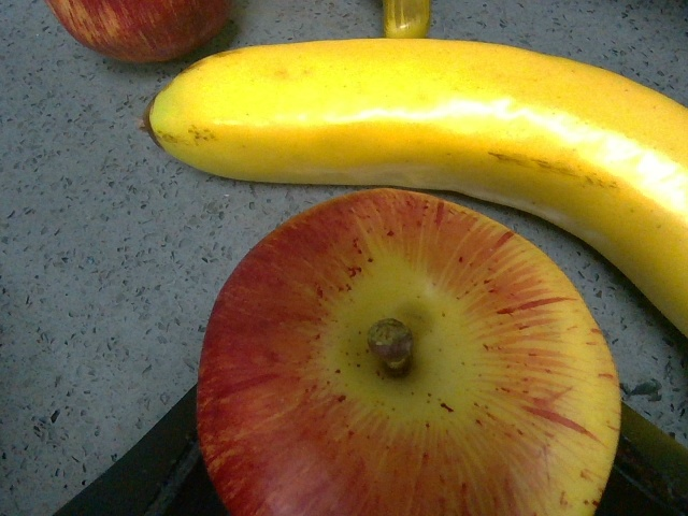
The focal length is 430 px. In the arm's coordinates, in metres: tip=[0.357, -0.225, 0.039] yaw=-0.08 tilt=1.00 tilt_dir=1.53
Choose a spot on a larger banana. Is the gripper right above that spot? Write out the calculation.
Larger banana: at (431, 118)
Spot straight below the gripper: (381, 354)
Offset right in the picture ~ 0.014 m
Offset up in the picture ~ 0.056 m
Picture right, in the arm's axes = (cos(yaw), sin(yaw)) = (cos(-0.08), sin(-0.08)) = (0.997, -0.080)
Picture up, in the arm's axes = (-sin(yaw), cos(yaw)) = (0.080, 0.997)
Move = offset right * picture right + offset up * picture up = 0.014 * (0.997, -0.080) + 0.056 * (0.080, 0.997) = (0.018, 0.055) m
Goal = tip + move = (0.357, -0.225) + (0.018, 0.055) = (0.375, -0.170) m
Length of the move = sqrt(0.018**2 + 0.055**2) = 0.058 m
Lined up (within 0.02 m)? 0.058 >= 0.02, so no
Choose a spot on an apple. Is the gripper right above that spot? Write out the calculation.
Apple: at (409, 366)
Spot straight below the gripper: (381, 354)
Offset right in the picture ~ 0.002 m
Offset up in the picture ~ -0.012 m
Picture right, in the arm's axes = (cos(yaw), sin(yaw)) = (cos(-0.08), sin(-0.08)) = (0.997, -0.080)
Picture up, in the arm's axes = (-sin(yaw), cos(yaw)) = (0.080, 0.997)
Move = offset right * picture right + offset up * picture up = 0.002 * (0.997, -0.080) + (-0.012) * (0.080, 0.997) = (0.001, -0.012) m
Goal = tip + move = (0.357, -0.225) + (0.001, -0.012) = (0.358, -0.237) m
Length of the move = sqrt(0.001**2 + (-0.012)**2) = 0.012 m
Lined up (within 0.02 m)? 0.012 < 0.02, so yes
